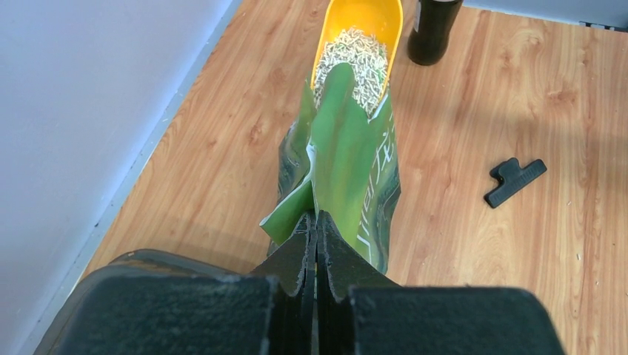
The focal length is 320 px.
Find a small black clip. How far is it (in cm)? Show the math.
Location: (513, 177)
Endpoints: (501, 163), (520, 189)
Size in the image = sqrt((520 - 501)**2 + (189 - 163)**2) = 32 px
True size ~ 4.5 cm
Distance = focal length * true size / size in the image = 320 * 4.5 / 32 = 45.0 cm
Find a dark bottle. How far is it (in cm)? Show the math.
Location: (423, 55)
Endpoints: (414, 26), (449, 34)
Size in the image = sqrt((449 - 414)**2 + (34 - 26)**2) = 36 px
True size ~ 5.4 cm
Distance = focal length * true size / size in the image = 320 * 5.4 / 36 = 48.0 cm
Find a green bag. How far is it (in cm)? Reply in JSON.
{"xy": [349, 147], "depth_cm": 20.3}
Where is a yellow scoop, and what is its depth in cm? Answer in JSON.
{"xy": [369, 15], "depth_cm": 23.3}
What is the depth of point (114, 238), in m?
0.470
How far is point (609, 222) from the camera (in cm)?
41.9
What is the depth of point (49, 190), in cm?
41.3
